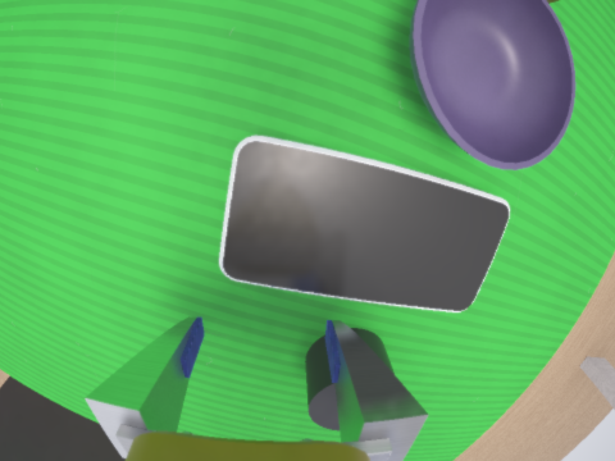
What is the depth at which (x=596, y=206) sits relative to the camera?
154 mm

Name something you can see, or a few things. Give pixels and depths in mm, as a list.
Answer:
- phone (355, 228): 139 mm
- bowl (495, 76): 119 mm

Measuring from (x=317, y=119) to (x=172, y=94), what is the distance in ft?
0.216

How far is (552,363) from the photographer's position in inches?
50.74

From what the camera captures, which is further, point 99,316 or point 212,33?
point 99,316

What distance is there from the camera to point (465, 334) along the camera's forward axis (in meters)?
0.180

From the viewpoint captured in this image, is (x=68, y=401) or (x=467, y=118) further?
(x=68, y=401)

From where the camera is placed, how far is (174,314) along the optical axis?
0.525 ft

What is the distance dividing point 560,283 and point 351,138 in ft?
0.630

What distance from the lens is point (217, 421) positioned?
0.199 meters

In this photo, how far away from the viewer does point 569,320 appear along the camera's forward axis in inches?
7.52

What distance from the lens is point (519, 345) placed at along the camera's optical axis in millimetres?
192

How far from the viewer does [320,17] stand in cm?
11.1

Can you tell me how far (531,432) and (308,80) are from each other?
2.879 meters

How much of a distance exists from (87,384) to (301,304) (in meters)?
0.197

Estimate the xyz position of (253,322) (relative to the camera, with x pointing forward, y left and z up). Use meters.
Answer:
(0.164, 0.030, -0.051)

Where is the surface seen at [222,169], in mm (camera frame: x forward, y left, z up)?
(133, 38, 28)

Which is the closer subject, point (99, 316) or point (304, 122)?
point (304, 122)
